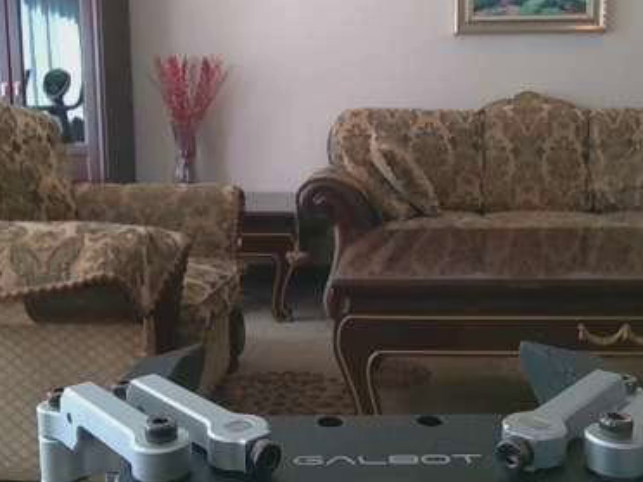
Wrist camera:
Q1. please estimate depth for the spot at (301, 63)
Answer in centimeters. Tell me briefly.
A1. The depth of the spot at (301, 63) is 367.6 centimeters.

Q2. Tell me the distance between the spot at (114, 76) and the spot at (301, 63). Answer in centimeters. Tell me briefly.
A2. A string stretched from the spot at (114, 76) to the spot at (301, 63) would measure 98.8 centimeters.

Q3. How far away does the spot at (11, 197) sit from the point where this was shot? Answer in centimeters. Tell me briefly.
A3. Looking through the camera, the spot at (11, 197) is about 189.7 centimeters away.

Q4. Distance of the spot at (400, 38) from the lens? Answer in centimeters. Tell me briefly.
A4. The camera sees the spot at (400, 38) at a depth of 361.1 centimeters.

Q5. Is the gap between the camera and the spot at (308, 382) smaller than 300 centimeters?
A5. yes

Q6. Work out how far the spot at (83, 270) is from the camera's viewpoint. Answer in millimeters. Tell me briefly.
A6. From where the picture was taken, the spot at (83, 270) is about 1400 millimeters away.

